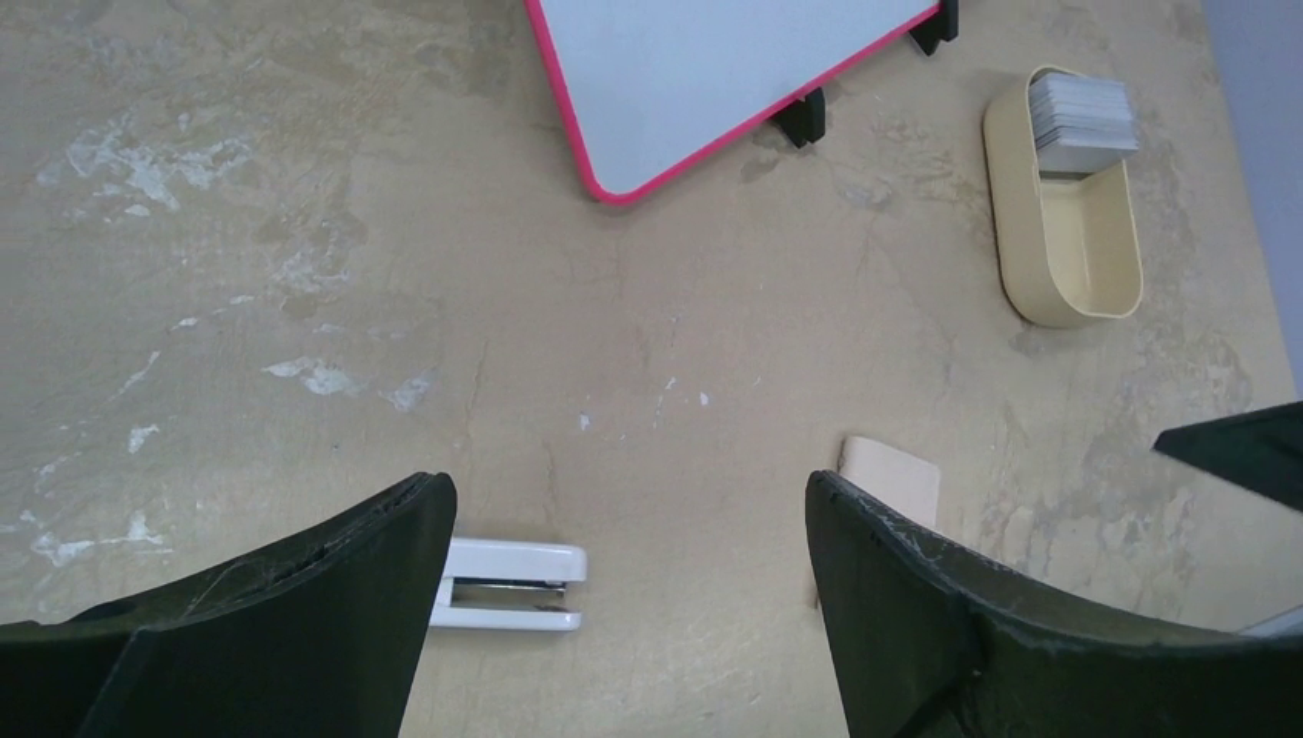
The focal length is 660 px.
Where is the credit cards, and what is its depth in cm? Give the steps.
Location: (1084, 116)
Opposite edges: (1076, 76), (1091, 172)
Size in the image = sqrt((1091 - 1076)^2 + (172 - 76)^2) = 97 px
Actual size ≈ 7.2 cm
Depth = focal length * actual size / size in the image = 660 * 7.2 / 97 = 49.0 cm
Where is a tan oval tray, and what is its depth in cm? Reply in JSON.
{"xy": [1074, 262], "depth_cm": 51.4}
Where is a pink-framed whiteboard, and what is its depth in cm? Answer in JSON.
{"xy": [724, 62], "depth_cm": 35.7}
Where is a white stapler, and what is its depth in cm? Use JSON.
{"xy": [513, 586], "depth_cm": 29.7}
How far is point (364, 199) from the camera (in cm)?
32.0
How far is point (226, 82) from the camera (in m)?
0.304
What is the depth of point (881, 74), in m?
0.469
